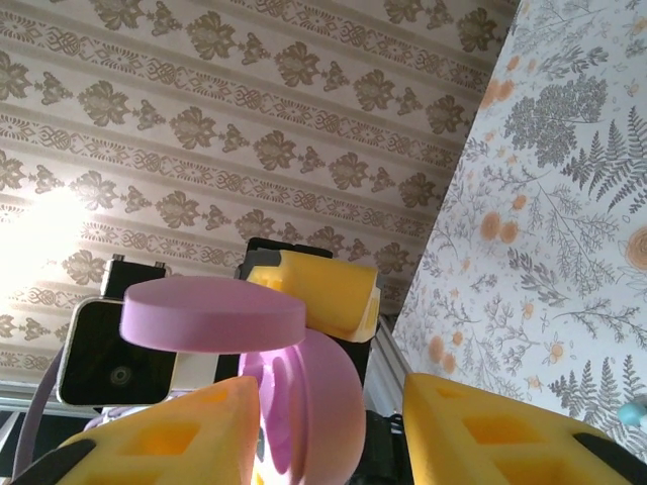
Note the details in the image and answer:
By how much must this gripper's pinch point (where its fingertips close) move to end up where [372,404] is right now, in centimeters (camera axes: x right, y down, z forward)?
(8.8, 27.8, 66.7)

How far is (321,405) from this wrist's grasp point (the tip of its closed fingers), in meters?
0.004

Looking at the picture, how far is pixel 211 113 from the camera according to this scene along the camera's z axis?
637 millimetres

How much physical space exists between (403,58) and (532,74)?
21.4 cm

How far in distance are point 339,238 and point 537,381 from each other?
42.1 cm

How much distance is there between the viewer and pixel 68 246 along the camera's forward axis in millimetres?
673

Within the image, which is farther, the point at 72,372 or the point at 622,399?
the point at 622,399

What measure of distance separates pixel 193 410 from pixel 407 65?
69.2cm

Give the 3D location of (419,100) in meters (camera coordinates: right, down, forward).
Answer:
(0.161, -0.246, 0.683)

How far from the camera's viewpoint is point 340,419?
94 millimetres

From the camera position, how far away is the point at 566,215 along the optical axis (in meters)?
0.419

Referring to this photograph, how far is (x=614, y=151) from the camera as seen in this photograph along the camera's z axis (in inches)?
15.03

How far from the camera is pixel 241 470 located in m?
0.076

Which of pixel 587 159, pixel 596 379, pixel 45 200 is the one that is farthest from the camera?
pixel 45 200

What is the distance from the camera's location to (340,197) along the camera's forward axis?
2.368 ft

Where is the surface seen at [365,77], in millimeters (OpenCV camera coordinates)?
(65, -275, 656)

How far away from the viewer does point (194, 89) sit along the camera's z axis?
0.620 metres

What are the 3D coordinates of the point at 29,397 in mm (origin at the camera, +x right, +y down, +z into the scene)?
(-552, 289, 726)

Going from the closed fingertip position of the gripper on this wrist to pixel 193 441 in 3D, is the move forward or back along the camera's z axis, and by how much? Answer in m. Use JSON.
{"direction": "back", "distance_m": 0.030}

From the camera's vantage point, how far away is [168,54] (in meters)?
0.597

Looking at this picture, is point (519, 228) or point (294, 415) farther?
point (519, 228)

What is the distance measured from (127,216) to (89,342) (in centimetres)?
55.1

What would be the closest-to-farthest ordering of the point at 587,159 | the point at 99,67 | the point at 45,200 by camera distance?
the point at 587,159 → the point at 99,67 → the point at 45,200

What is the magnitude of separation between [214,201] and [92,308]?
52.3 centimetres

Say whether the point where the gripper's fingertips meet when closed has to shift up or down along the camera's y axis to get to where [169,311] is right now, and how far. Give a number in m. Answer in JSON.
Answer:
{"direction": "up", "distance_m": 0.021}

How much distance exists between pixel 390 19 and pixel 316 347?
0.662 m

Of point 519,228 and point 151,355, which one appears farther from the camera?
point 519,228
